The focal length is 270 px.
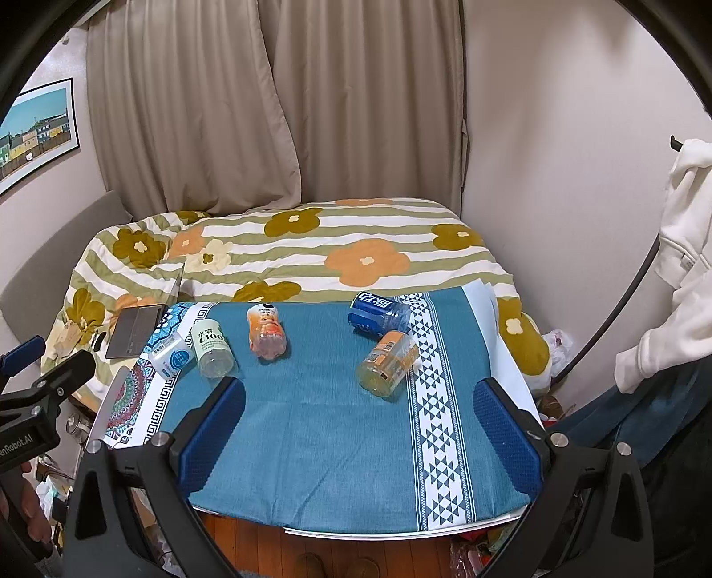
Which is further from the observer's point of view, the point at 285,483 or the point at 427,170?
the point at 427,170

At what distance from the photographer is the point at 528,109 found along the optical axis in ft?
2.185

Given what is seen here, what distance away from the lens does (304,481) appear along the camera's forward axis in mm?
281

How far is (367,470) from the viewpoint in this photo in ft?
0.954

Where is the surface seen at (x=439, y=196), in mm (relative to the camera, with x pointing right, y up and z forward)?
(491, 636, 1490)

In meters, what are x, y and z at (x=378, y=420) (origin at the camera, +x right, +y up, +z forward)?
(0.028, -0.158, 0.343)

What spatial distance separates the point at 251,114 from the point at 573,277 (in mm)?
1530

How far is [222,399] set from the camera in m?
0.089

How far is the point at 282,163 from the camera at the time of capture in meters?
1.190

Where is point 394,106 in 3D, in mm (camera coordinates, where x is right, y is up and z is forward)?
(195, 1024, 1138)

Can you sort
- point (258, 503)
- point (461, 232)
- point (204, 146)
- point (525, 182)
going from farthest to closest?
point (204, 146) > point (461, 232) > point (525, 182) > point (258, 503)

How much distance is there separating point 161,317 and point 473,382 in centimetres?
100.3

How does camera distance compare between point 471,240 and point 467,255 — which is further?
point 471,240

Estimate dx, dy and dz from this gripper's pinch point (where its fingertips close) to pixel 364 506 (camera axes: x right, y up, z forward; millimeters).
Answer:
(8, -201, 126)

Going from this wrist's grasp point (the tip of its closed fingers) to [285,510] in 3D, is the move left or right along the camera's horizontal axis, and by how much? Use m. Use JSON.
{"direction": "left", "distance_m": 0.087}

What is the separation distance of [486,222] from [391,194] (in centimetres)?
57.8

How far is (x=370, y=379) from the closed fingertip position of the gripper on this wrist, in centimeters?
23.9

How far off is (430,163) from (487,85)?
59.5cm

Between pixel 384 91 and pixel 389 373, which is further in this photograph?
pixel 384 91

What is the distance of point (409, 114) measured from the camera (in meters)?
1.168

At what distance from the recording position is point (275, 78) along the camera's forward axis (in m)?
0.932

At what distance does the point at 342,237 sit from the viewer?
1.068 m

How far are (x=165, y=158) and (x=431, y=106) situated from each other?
4.982 ft

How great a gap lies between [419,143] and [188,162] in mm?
1319

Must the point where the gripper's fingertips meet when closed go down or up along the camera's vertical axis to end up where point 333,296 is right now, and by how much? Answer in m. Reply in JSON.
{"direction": "up", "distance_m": 0.058}

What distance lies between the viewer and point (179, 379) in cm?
39.4

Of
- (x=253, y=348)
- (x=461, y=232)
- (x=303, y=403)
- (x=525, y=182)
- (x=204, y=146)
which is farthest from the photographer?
(x=204, y=146)
